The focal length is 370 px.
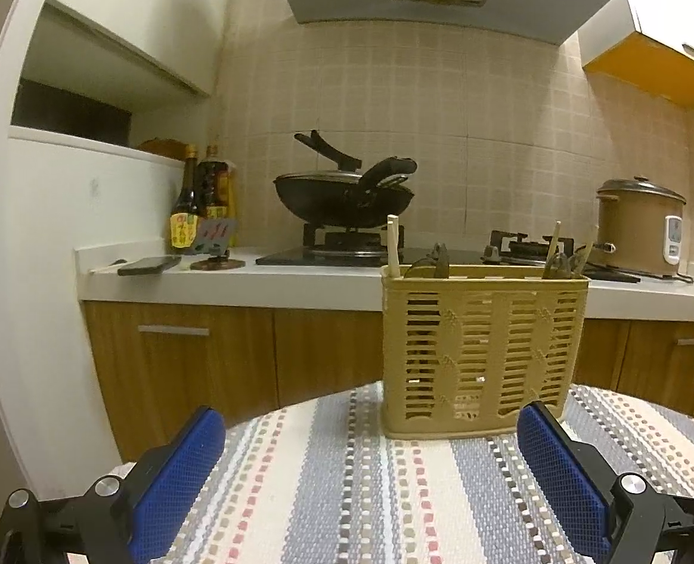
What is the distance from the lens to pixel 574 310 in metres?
0.28

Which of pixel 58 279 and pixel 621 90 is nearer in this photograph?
pixel 58 279

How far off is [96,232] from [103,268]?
9.3 cm

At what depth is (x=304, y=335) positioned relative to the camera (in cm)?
54.4

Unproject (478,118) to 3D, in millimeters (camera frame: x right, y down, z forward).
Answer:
(396, -514, 1007)

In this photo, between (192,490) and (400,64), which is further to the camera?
(400,64)

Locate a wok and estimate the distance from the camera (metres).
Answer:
[343,198], 0.695 metres

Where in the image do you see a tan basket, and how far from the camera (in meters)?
[483, 350], 0.285 meters

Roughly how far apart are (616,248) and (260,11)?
134.0cm

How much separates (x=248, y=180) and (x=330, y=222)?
47.9 centimetres

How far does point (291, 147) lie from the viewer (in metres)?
1.07

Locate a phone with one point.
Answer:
(149, 265)

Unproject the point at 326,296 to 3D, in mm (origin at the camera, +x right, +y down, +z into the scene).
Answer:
(-29, 20, 515)

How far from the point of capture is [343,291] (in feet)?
1.68

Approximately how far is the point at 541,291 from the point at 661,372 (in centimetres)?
52.6

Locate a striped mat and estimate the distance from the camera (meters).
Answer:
[372,538], 0.192 meters

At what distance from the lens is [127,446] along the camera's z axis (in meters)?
0.63

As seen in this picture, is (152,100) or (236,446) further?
(152,100)

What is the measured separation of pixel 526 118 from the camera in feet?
3.25

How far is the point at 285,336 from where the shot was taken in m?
0.55

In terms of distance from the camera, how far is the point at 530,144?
1001 millimetres
